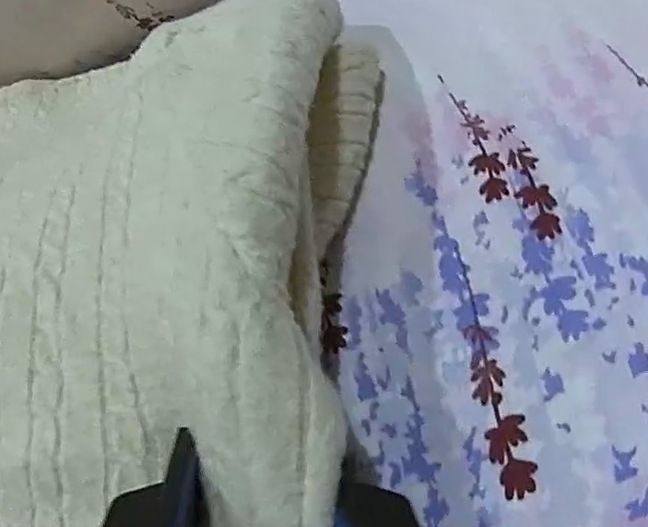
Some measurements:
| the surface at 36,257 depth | 5.6 inches. |
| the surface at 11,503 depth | 4.4 inches. |
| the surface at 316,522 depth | 3.5 inches. |
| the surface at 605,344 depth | 4.6 inches. |
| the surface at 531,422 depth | 4.6 inches. |
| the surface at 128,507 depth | 3.2 inches. |
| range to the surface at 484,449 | 4.7 inches. |
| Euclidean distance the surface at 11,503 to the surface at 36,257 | 2.6 inches. |
